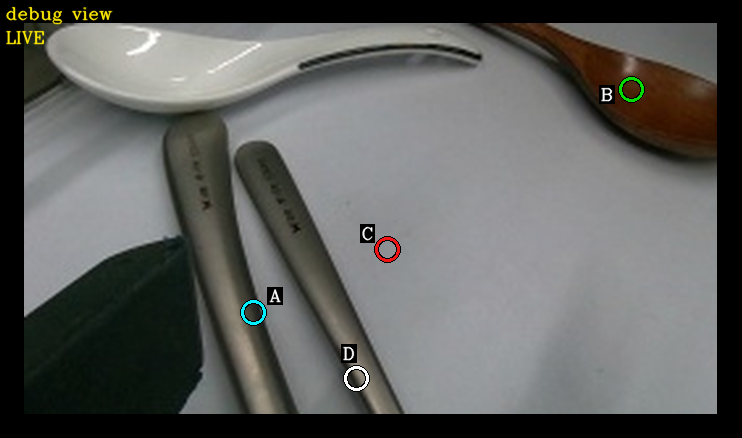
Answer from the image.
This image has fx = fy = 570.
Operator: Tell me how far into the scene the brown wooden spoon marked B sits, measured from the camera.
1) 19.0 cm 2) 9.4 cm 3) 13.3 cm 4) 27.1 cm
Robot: 1) 19.0 cm
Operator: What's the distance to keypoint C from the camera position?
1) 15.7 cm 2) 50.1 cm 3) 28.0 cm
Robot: 1) 15.7 cm
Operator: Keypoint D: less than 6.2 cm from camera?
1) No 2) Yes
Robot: 1) No
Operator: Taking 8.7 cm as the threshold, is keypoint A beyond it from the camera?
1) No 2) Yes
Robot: 2) Yes
